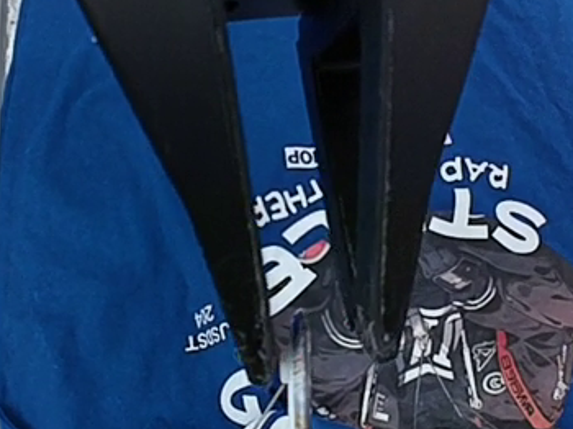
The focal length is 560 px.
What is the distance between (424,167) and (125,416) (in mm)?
212

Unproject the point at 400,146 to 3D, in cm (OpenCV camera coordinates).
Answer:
(1.7, -1.0, 8.0)

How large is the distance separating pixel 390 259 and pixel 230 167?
3.0cm

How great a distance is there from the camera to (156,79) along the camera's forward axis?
0.069 m

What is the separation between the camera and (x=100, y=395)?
0.248 meters

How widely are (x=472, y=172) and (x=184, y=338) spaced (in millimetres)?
170

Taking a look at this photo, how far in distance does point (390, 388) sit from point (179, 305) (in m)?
0.107

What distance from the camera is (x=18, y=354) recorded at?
259mm

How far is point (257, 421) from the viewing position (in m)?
0.216

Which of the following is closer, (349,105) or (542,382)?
(349,105)

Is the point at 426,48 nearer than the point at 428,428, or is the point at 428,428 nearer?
the point at 426,48

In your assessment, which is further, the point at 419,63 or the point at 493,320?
the point at 493,320

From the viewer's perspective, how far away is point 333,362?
0.247 meters

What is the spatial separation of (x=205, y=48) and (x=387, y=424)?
208 millimetres

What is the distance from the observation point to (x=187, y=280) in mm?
269

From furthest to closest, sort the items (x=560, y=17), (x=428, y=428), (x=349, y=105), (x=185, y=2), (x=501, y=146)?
(x=560, y=17) → (x=501, y=146) → (x=428, y=428) → (x=349, y=105) → (x=185, y=2)

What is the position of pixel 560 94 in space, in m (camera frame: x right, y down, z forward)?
(0.166, -0.072, 0.305)

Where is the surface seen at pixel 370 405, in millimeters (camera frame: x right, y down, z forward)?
(37, 85, 238)

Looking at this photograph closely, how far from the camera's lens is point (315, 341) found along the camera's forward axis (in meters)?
0.253

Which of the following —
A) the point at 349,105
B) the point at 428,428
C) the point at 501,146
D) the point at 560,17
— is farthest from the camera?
the point at 560,17

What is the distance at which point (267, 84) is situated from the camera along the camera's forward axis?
32.1 centimetres

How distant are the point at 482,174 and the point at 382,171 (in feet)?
0.730

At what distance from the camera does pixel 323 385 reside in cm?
24.2
